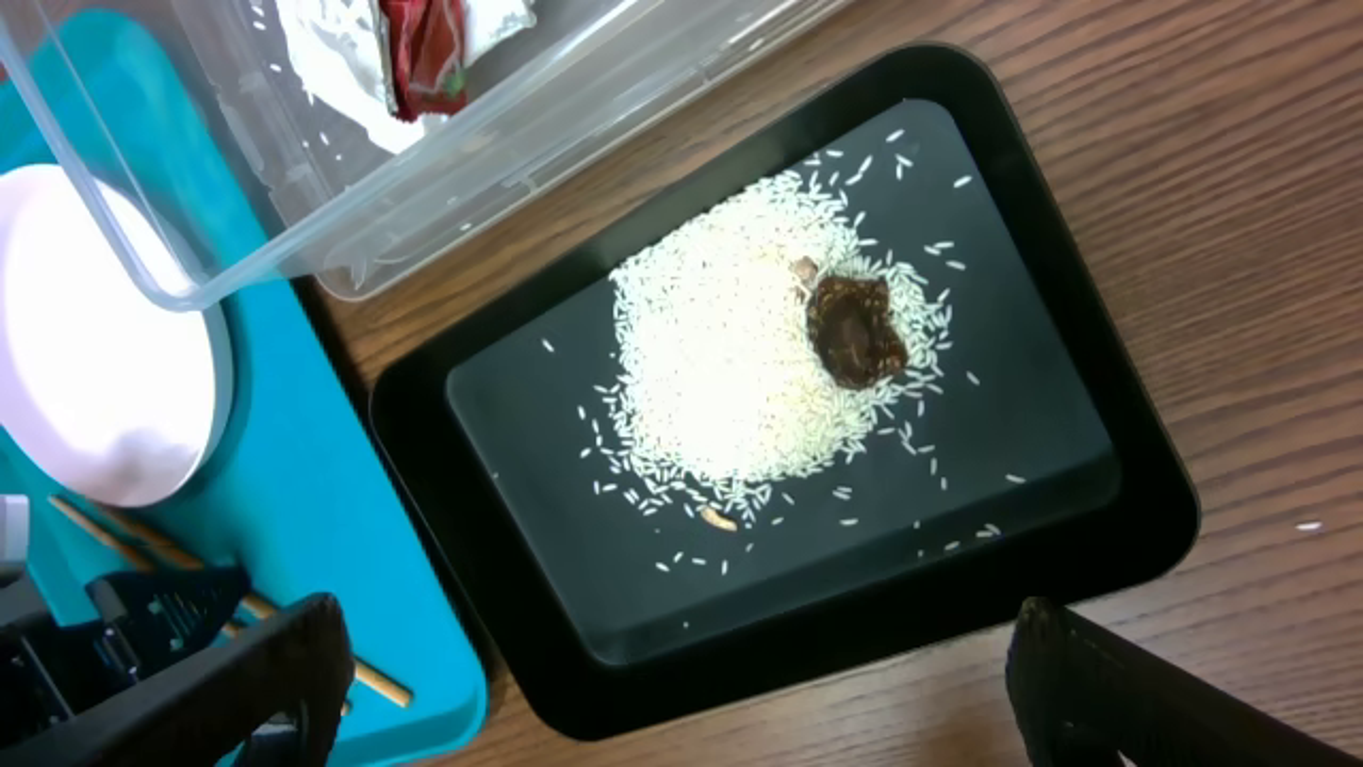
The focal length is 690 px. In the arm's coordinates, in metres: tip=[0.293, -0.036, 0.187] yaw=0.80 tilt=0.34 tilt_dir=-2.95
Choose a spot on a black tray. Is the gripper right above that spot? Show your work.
Black tray: at (635, 646)
Going straight down, the gripper lands at: (812, 361)
Gap right in the image: about -0.077 m
Gap up in the image: about -0.146 m
Image right, in the arm's axes = (cos(yaw), sin(yaw)) = (cos(0.80), sin(0.80)) = (0.697, 0.717)
Image up, in the arm's axes = (-sin(yaw), cos(yaw)) = (-0.717, 0.697)
Move = gap right * image right + gap up * image up = -0.077 * (0.697, 0.717) + (-0.146) * (-0.717, 0.697) = (0.051, -0.157) m
Goal = tip + move = (0.293, -0.036) + (0.051, -0.157) = (0.344, -0.193) m
Distance to move = sqrt(0.051^2 + (-0.157)^2) = 0.165 m
Lined up (within 0.02 m)? 0.165 >= 0.02, so no
